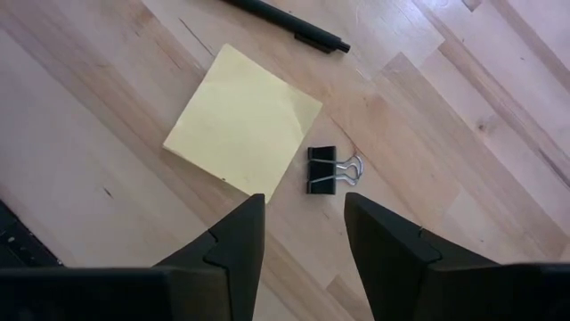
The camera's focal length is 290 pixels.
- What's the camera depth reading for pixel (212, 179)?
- 7.5 in.
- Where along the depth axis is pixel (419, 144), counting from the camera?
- 9.0 in.
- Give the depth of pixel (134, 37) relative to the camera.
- 7.6 in.
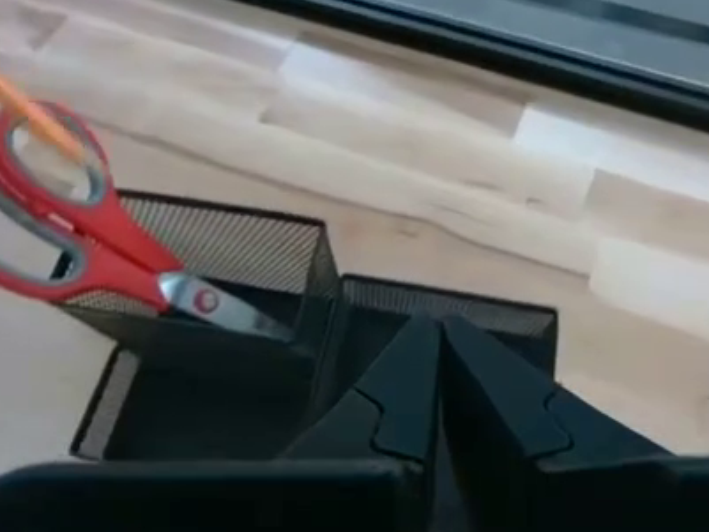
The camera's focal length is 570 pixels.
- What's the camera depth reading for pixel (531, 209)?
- 13.6 in.
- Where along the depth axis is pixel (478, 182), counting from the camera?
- 14.0 in.
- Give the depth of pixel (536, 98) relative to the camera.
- 15.0 in.
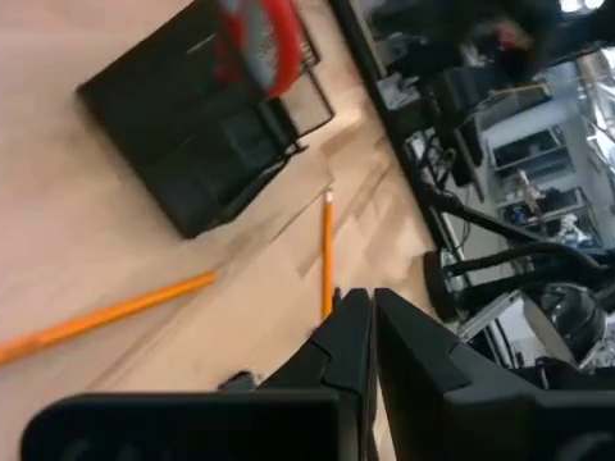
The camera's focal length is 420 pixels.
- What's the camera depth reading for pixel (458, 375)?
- 2.4 in.
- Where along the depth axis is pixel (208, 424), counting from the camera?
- 1.4 in.
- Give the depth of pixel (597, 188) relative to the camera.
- 127.9 in.
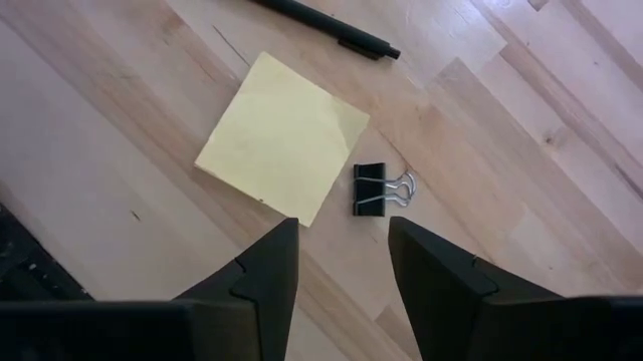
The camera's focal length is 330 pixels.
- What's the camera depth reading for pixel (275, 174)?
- 7.5 in.
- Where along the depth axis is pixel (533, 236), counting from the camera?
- 9.1 in.
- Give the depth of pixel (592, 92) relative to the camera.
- 10.3 in.
